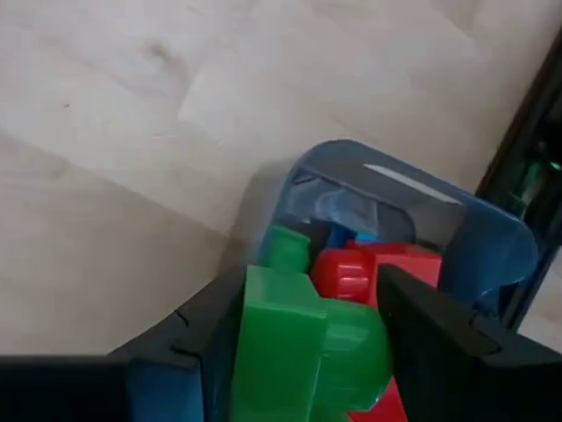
> What's the camera's distance to the green block at (305, 345) (centimetres)? Number only.
8.0
> For the log: distance between the green block at (305, 345) and point (481, 191) (centimetres)? Number only.
24.2
> From this vantage point, how far off is point (72, 326) (centimetres)? Number only.
21.0
> Depth of point (333, 33) from the viewer (centimetres)? Number only.
22.8
> How far is point (333, 33) from point (43, 19) (centimetres)? Number only.
15.5
> Is it more than 15 cm from the camera to point (481, 191)? Return a boolean.
True
> Let me check the distance from point (76, 202) to point (4, 55). Give it in centimetres. Number only.
7.8
